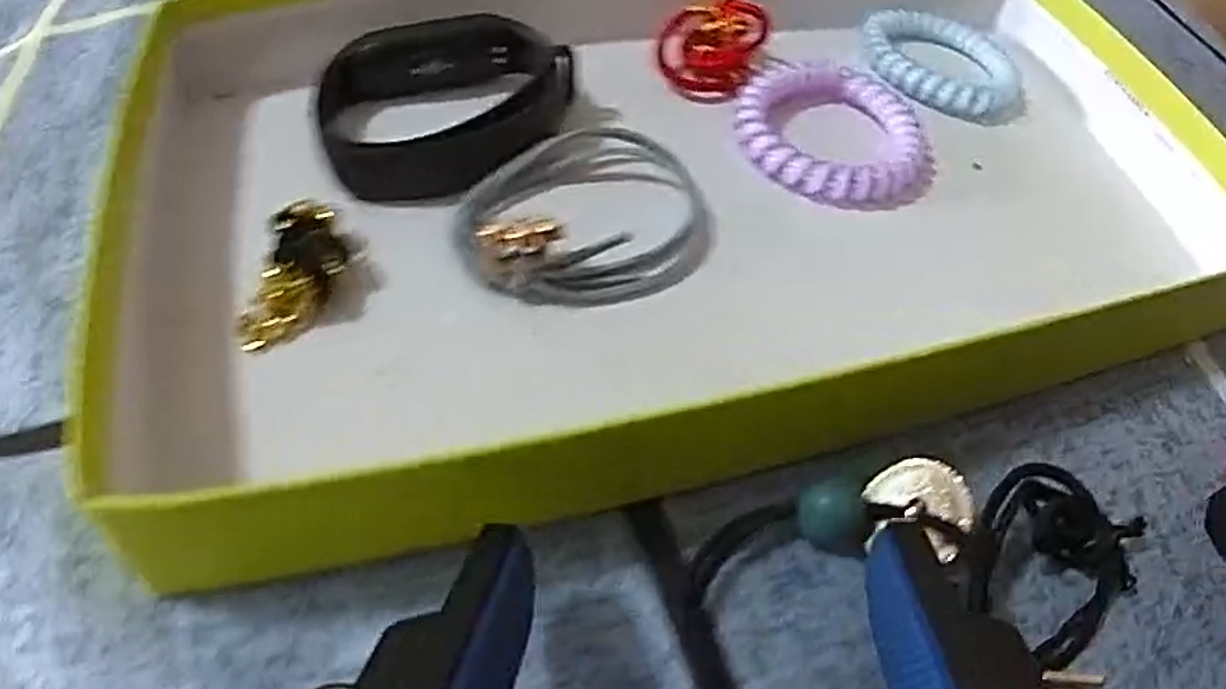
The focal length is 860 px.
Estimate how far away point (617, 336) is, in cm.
17.2
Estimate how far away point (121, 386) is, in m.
0.126
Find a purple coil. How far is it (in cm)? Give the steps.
Location: (898, 173)
Opposite edges: (736, 108), (932, 162)
Span in pixels = sqrt((932 - 736)^2 + (162 - 108)^2) = 203 px
Physical span ≈ 5.4 cm
Distance from the camera = focal length * physical span / span in pixels = 860 * 5.4 / 203 = 22.9 cm
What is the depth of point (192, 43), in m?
0.189
